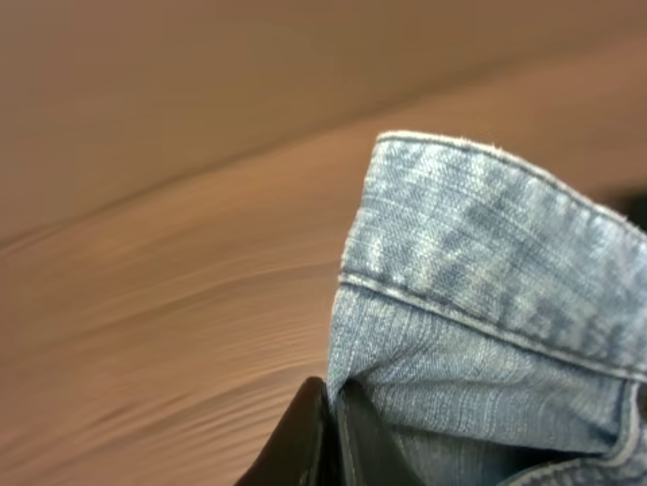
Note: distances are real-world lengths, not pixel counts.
Between point column 293, row 359 and point column 241, row 346, the distance is 56 mm.
The actual distance between point column 214, row 62 and point column 167, row 249 is close to 216 mm.
From point column 279, row 176 to point column 260, row 185 it is 25 mm.
The depth at point column 263, row 380 is 400 mm.
Point column 214, row 62 lies at roughly 412 mm from the camera.
The depth at point column 279, row 176 is 505 mm.
Seen from the camera, point column 293, row 359 lies at a depth of 400 mm.
Point column 167, row 249 sits 509 mm from the camera.
